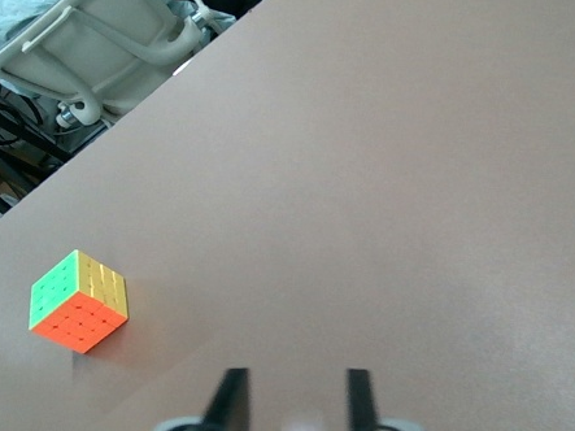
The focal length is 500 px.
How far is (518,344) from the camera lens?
269mm

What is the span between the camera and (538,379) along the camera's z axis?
253mm

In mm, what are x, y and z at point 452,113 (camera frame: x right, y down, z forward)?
(133, -82, 397)

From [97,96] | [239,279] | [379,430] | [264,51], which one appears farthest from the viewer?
[97,96]

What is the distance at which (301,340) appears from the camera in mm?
356

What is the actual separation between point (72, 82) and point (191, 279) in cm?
125.9

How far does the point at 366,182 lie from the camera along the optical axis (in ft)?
1.340

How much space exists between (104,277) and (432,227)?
0.319m

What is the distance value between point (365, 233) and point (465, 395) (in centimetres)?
14.5

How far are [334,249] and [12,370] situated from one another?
391 mm

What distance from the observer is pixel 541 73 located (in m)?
0.367

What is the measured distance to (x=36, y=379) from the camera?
51.4 centimetres

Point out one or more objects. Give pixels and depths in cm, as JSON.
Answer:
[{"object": "pale office chair", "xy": [103, 35], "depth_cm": 143.4}]

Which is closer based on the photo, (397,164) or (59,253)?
(397,164)

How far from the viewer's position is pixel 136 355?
0.449 metres

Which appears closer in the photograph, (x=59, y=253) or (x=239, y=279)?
(x=239, y=279)

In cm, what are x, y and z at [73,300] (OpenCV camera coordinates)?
(-18.6, 7.5, 45.3)

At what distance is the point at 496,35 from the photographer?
41.8 cm
